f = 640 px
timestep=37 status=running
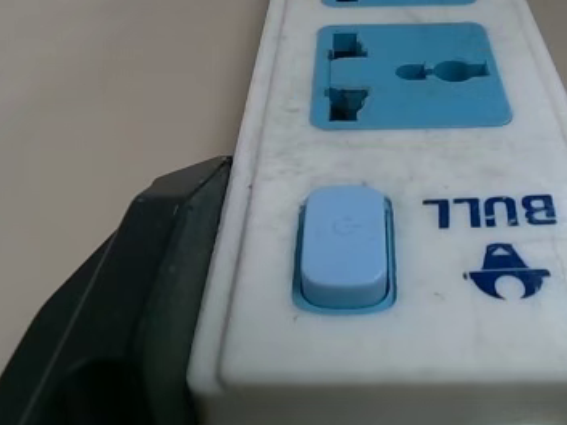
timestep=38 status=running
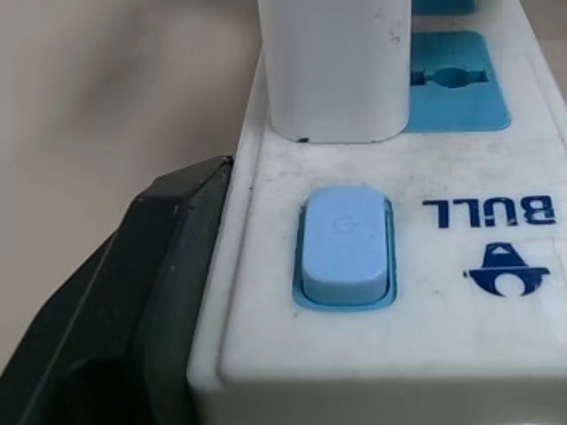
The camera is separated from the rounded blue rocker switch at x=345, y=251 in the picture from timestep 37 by 7 cm.
